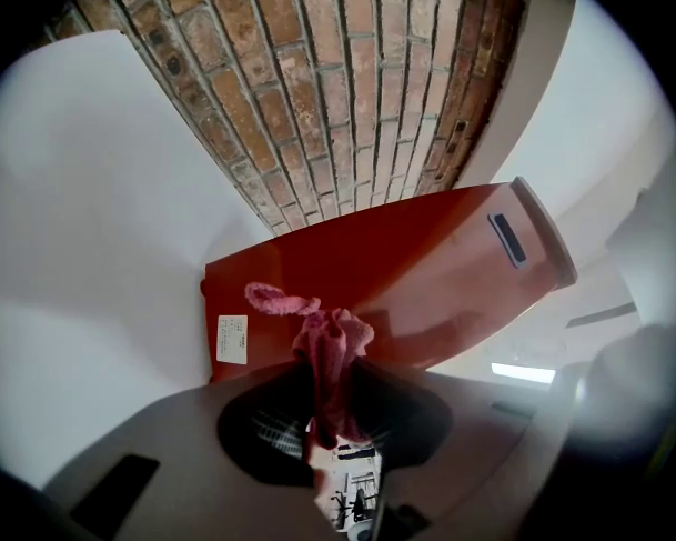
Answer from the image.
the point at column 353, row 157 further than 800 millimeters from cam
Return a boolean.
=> false
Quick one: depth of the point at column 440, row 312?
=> about 144 millimeters
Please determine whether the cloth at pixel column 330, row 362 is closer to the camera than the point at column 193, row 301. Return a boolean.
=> true
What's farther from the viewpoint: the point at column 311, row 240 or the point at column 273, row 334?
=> the point at column 311, row 240
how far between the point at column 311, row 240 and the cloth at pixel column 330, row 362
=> about 129 millimeters
